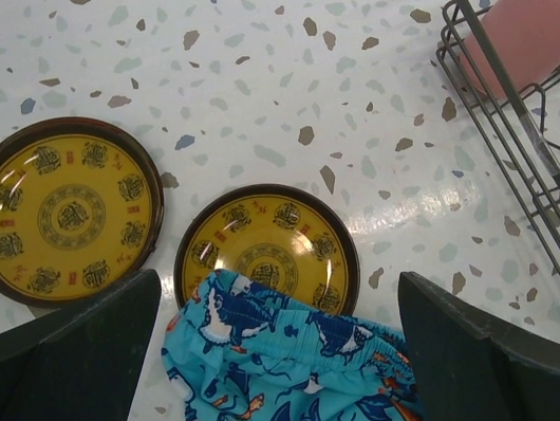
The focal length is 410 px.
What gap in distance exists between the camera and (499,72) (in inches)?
10.65

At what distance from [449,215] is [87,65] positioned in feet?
1.188

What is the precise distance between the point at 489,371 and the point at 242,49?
376 millimetres

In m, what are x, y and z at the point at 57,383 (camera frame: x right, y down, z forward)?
(-0.046, 0.036, 0.087)

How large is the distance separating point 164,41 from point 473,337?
393 millimetres

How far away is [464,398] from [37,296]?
33.5 cm

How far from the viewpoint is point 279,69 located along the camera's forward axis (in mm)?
392

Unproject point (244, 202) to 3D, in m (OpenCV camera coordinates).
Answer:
(-0.030, -0.007, 0.355)

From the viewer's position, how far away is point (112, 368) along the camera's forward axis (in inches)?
4.40

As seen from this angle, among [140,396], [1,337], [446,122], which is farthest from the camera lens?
[446,122]

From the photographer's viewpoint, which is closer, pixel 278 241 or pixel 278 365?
pixel 278 365

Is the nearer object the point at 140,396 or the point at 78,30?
the point at 140,396

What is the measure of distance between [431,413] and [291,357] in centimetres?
20.1

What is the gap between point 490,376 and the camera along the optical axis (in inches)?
3.02

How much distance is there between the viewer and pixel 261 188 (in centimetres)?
35.1

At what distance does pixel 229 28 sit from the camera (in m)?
0.399

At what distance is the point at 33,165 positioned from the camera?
356 mm

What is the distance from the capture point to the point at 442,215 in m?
0.367

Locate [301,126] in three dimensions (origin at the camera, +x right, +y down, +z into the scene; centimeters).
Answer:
(2.0, -7.8, 38.1)

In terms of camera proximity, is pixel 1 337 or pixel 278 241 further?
pixel 278 241

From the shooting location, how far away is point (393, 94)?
389 mm

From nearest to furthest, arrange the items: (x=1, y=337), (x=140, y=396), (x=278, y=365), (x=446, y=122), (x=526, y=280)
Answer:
(x=1, y=337), (x=278, y=365), (x=140, y=396), (x=526, y=280), (x=446, y=122)

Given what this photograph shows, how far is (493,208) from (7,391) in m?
0.385
